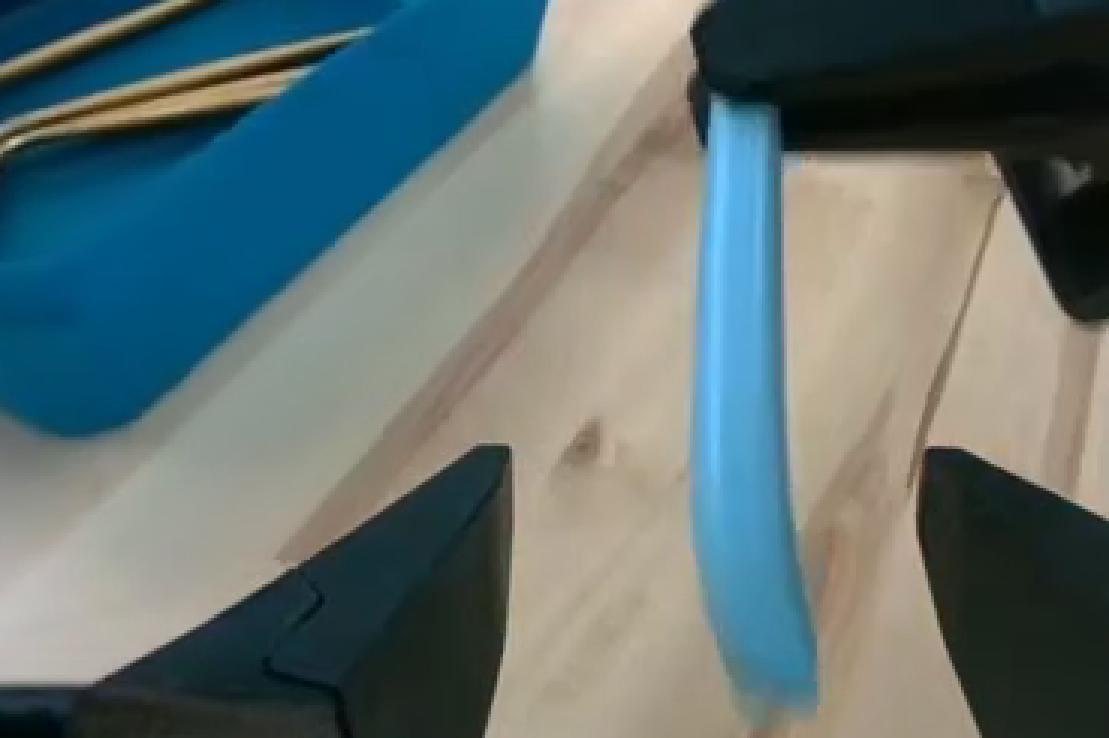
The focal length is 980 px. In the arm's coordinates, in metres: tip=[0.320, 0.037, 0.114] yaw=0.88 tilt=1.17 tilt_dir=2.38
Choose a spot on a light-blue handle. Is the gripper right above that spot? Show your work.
Light-blue handle: pixel (736, 308)
Going straight down, the gripper lands at: (722, 486)
Error right in the image ≈ -0.003 m
Error up in the image ≈ 0.008 m
Image right, in the arm's axes = (cos(yaw), sin(yaw)) = (cos(0.88), sin(0.88)) = (0.637, 0.771)
Image up, in the arm's axes = (-sin(yaw), cos(yaw)) = (-0.771, 0.637)
Move = error right * image right + error up * image up = -0.003 * (0.637, 0.771) + 0.008 * (-0.771, 0.637) = (-0.008, 0.003) m
Target = tip + move = (0.320, 0.037) + (-0.008, 0.003) = (0.312, 0.040) m
Length of the move = sqrt((-0.008)^2 + 0.003^2) = 0.009 m
Lined up (within 0.02 m)? 0.009 < 0.02, so yes
